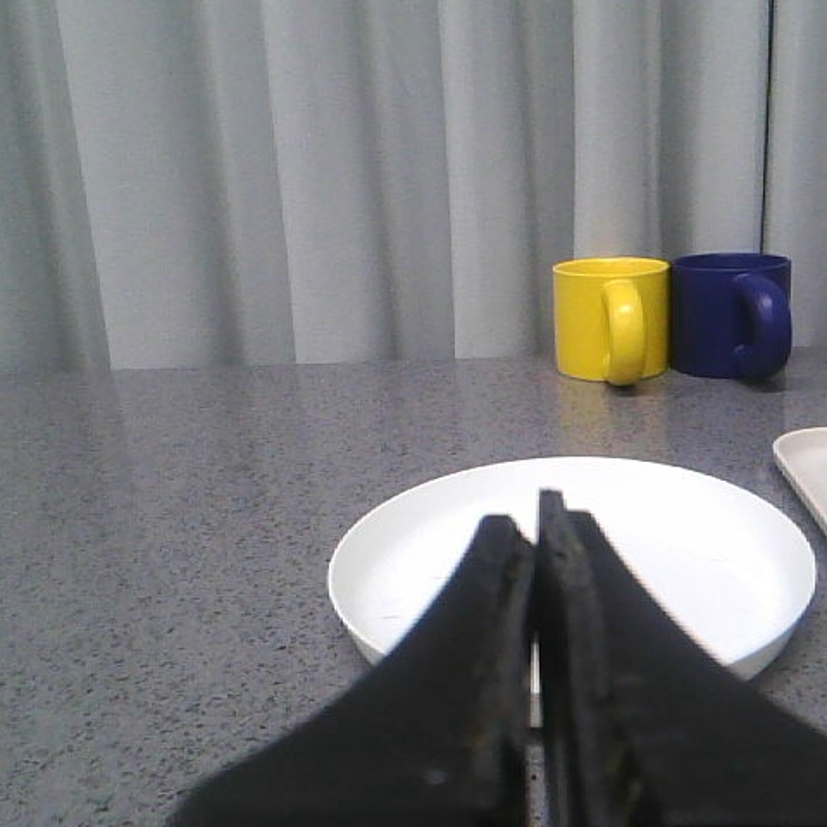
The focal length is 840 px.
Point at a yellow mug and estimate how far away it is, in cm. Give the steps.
Position in the image: (609, 300)
Edge pixels: (555, 321), (667, 321)
Size in the image = 667 - 555 = 112 px
Physical size ≈ 8.5 cm
Depth = focal length * physical size / size in the image = 840 * 8.5 / 112 = 63.8 cm
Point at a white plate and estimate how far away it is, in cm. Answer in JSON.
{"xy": [715, 552], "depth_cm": 35.9}
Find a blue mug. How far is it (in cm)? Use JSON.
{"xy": [727, 297], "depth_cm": 60.5}
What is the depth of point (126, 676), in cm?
29.9
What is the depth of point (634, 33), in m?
0.65
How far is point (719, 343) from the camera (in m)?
0.62
